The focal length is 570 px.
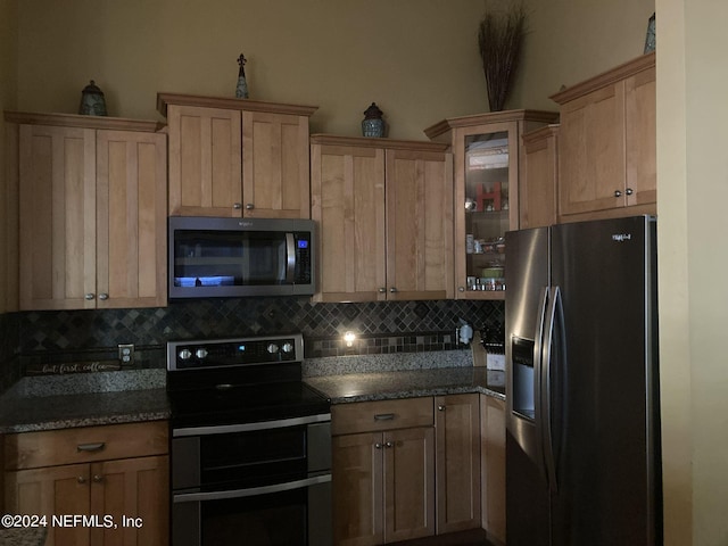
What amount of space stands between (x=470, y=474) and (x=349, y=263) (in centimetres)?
136

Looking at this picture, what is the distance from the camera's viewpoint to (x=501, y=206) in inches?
133

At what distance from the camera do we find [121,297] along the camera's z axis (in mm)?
2871

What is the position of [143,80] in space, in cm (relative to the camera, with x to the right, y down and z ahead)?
(-125, -109, 322)

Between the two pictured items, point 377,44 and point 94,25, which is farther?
point 377,44

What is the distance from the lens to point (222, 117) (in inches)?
119

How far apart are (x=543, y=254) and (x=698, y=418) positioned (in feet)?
2.95

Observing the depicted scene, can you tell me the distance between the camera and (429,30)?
3883 millimetres

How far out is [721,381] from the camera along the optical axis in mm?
1818

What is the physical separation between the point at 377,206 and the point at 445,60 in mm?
1296

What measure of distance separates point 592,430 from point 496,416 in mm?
891

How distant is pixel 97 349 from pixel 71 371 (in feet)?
0.54

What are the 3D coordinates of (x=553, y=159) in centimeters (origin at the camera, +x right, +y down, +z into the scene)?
(100, -60, 302)

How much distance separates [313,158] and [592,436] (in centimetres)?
201

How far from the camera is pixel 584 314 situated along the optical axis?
7.30ft

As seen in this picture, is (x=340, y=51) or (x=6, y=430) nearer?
(x=6, y=430)

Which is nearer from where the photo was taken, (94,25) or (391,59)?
(94,25)

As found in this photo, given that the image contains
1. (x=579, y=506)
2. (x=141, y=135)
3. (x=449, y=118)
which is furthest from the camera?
(x=449, y=118)

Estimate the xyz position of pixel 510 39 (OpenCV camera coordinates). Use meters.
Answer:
(0.95, -1.52, 3.71)

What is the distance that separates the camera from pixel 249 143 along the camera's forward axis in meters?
3.07

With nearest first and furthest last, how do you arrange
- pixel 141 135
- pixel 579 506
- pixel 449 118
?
1. pixel 579 506
2. pixel 141 135
3. pixel 449 118

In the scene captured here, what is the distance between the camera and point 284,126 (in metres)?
3.15

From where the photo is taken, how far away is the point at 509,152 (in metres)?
3.33
